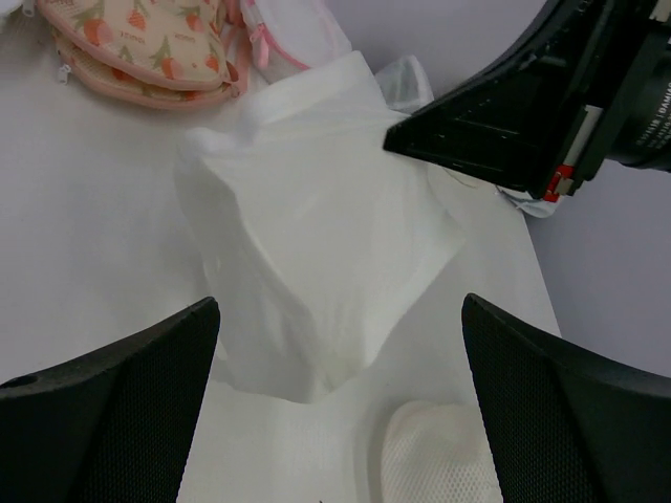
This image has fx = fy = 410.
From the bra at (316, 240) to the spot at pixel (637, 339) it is 803 millimeters.
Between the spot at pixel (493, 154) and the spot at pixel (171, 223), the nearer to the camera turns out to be the spot at pixel (493, 154).
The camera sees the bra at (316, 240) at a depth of 225 millimeters.
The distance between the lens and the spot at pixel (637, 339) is 764 millimeters.
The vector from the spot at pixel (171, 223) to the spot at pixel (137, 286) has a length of 75 millimeters.
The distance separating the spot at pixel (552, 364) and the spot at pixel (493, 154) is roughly 160 millimeters.
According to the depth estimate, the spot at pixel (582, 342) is 843 millimeters from the camera.
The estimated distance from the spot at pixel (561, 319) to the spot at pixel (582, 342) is 64 millimeters.
